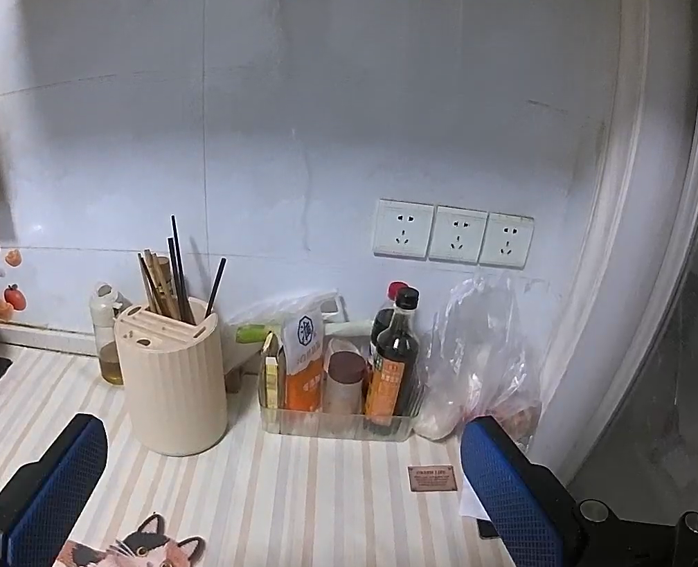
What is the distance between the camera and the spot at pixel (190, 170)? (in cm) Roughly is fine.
Estimated at 53 centimeters.

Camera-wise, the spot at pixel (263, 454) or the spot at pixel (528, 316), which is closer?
The spot at pixel (263, 454) sits closer.

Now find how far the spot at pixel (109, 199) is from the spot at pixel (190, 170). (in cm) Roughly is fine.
Around 14 centimeters, point to point.

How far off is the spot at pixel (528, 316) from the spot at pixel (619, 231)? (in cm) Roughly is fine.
The distance is about 23 centimeters.

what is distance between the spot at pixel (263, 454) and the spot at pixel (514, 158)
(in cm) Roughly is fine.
It's about 53 centimeters.

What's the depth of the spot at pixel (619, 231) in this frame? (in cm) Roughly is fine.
The spot at pixel (619, 231) sits about 45 centimeters away.

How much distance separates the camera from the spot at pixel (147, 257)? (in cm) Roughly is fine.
The spot at pixel (147, 257) sits about 50 centimeters away.

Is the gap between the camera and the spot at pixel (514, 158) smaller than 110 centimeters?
yep

